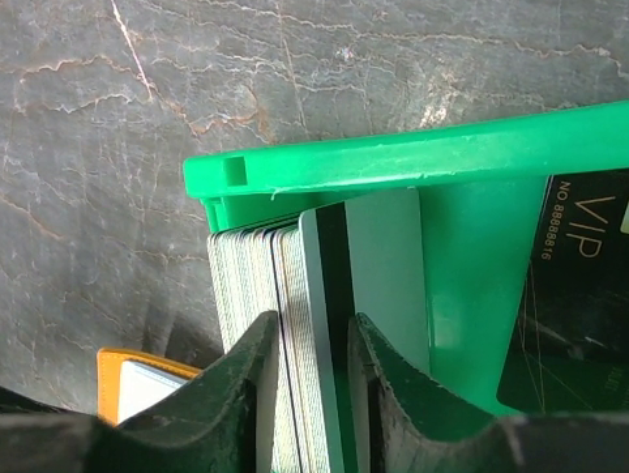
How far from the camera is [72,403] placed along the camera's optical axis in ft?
1.112

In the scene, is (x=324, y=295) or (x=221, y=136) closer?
(x=324, y=295)

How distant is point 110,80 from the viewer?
251 millimetres

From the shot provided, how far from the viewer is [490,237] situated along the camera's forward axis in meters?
0.170

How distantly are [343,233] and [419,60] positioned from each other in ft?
0.231

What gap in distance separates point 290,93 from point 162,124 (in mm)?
72

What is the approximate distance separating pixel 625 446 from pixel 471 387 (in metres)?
0.162

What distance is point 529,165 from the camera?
9.8cm

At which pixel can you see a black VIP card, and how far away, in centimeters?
(608, 286), 15.1 centimeters

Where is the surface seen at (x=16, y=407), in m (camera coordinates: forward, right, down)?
(0.250, -0.149, 0.085)

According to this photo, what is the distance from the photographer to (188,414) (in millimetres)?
77

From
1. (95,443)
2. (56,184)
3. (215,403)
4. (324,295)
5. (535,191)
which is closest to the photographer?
(95,443)

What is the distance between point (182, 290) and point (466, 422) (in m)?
0.206

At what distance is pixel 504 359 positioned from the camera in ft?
0.573

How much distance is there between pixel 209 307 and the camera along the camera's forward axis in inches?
9.85

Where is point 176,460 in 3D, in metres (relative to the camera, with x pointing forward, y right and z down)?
(0.044, -0.012, 0.020)

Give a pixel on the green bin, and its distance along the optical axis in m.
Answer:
[452,156], 0.103 m

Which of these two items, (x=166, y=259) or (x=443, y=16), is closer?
(x=443, y=16)

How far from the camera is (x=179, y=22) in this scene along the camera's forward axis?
0.222 meters
